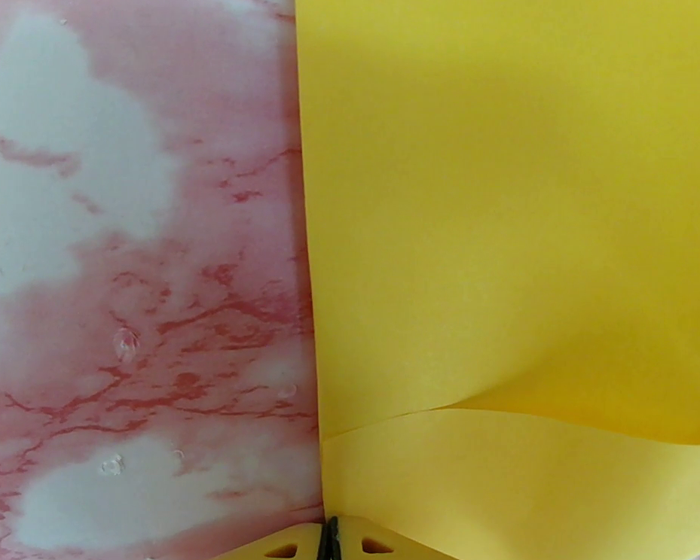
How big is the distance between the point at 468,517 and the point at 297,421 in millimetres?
49

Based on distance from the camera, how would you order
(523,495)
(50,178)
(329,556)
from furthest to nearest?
(523,495), (329,556), (50,178)

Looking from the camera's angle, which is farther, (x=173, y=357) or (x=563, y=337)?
(x=563, y=337)

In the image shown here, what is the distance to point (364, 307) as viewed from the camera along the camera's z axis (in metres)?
0.078

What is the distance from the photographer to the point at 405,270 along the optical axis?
78 mm

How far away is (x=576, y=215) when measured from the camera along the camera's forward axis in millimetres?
85

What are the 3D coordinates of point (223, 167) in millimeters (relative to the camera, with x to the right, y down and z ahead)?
(-16, -15, 64)

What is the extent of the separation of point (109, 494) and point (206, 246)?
0.044m

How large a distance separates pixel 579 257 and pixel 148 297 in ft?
0.242

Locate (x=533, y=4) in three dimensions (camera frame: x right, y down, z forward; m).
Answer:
(0.030, -0.045, 0.069)

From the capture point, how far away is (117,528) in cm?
7.3

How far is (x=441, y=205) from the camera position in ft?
0.250

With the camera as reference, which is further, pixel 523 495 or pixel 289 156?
pixel 523 495

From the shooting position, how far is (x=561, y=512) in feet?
0.360

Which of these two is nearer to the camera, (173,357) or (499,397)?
(173,357)

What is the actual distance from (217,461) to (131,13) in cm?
6.7

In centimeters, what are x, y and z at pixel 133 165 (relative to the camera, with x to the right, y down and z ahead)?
(-2.7, -1.5, 5.9)

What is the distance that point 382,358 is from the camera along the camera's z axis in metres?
0.082

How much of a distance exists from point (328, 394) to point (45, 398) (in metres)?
0.044

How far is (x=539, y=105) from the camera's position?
0.076 metres

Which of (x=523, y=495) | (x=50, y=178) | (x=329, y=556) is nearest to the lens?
(x=50, y=178)

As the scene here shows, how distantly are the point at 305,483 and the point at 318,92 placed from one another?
0.209 feet

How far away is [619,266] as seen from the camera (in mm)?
91
